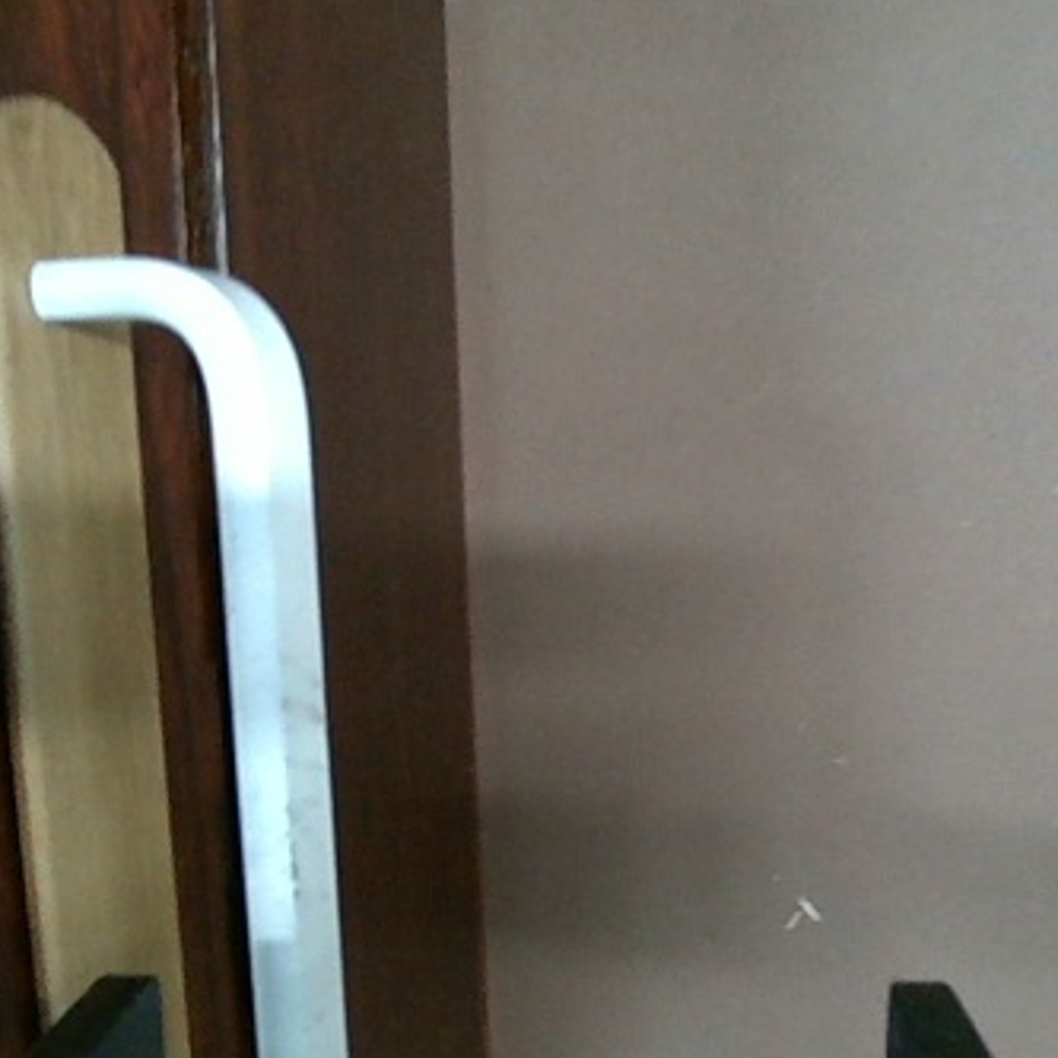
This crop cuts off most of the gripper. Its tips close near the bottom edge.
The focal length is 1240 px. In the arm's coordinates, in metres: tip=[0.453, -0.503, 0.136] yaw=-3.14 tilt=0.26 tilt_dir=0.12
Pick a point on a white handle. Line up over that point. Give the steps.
White handle: at (233, 335)
Spot straight below the gripper: (709, 763)
Offset right in the image ~ -0.033 m
Offset up in the image ~ 0.094 m
Image right, in the arm's axes = (cos(yaw), sin(yaw)) = (cos(-3.14), sin(-3.14)) = (-1.000, -0.002)
Image up, in the arm's axes = (-sin(yaw), cos(yaw)) = (0.002, -1.000)
Move = offset right * image right + offset up * image up = -0.033 * (-1.000, -0.002) + 0.094 * (0.002, -1.000) = (0.033, -0.094) m
Target = tip + move = (0.453, -0.503) + (0.033, -0.094) = (0.486, -0.597) m
Distance to move = sqrt(0.033**2 + (-0.094)**2) = 0.100 m
Lined up before moving (within 0.02 m)? 0.100 >= 0.02, so no
